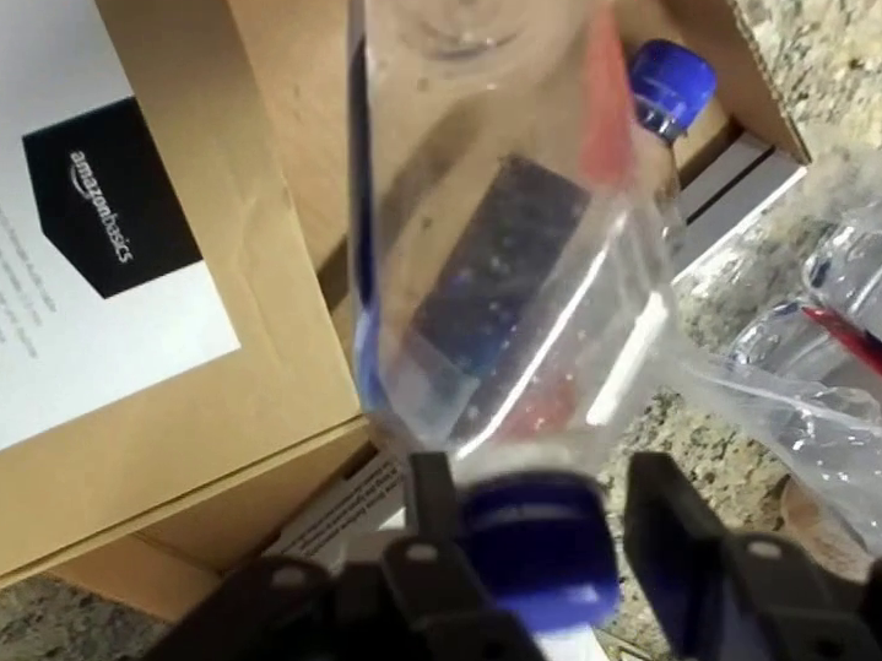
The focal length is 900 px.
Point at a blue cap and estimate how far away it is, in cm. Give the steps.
Location: (539, 556)
Opposite edges: (528, 473), (550, 632)
Apparent size = sqrt((550 - 528)^2 + (632 - 473)^2) = 161 px
True size: about 2.8 cm
Distance from the camera = focal length * true size / apparent size = 900 * 2.8 / 161 = 15.7 cm
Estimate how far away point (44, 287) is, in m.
0.274
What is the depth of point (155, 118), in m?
0.260
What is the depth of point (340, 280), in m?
0.353
